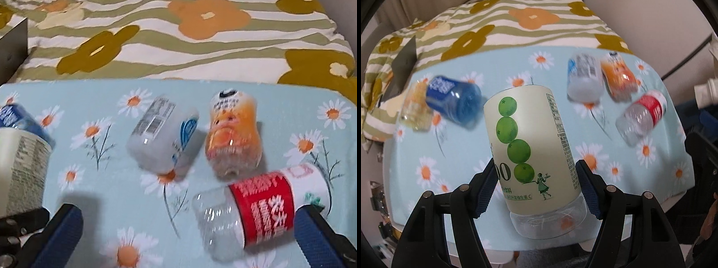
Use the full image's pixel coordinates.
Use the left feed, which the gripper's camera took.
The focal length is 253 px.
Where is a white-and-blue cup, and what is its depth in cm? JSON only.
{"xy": [163, 136], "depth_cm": 25.9}
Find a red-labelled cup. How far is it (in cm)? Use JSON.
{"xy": [261, 211], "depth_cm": 19.9}
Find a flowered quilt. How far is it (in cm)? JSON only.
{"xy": [185, 29], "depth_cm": 78.3}
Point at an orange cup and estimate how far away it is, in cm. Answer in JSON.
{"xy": [233, 136], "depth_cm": 24.6}
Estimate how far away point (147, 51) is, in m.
0.70
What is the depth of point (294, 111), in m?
0.33
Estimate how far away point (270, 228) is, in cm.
19.8
